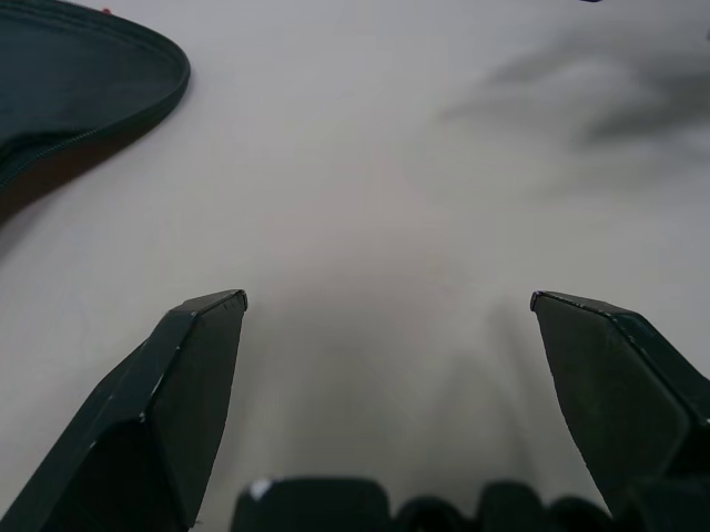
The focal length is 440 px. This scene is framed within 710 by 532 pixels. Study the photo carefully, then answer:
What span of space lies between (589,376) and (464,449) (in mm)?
42

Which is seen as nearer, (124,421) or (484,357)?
(124,421)

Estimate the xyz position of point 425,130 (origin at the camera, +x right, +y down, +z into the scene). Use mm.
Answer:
(35, -68, 213)

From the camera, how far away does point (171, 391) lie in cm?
6.3

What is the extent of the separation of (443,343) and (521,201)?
0.263ft

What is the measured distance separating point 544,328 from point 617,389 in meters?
0.030

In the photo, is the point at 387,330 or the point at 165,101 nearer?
the point at 387,330

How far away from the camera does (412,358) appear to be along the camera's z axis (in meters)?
0.128

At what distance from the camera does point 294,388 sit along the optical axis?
118mm

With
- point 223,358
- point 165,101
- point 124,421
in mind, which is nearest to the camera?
point 124,421

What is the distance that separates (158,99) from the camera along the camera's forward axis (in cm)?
21.8

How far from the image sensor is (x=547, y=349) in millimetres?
97

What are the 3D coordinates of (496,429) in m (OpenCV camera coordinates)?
(0.036, 0.041, 0.111)

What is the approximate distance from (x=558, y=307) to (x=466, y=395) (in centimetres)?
3.8

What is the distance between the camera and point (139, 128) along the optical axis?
21.3cm

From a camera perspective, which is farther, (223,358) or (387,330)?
(387,330)

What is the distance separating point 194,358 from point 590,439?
7.0cm

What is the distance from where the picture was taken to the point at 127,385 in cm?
6.2

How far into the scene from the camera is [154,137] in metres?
0.214

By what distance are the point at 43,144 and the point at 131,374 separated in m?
0.158

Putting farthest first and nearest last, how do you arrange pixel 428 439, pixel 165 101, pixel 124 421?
pixel 165 101, pixel 428 439, pixel 124 421

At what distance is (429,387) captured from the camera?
12.1 cm

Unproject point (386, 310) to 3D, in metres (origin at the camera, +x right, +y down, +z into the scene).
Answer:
(0.010, 0.013, 0.139)
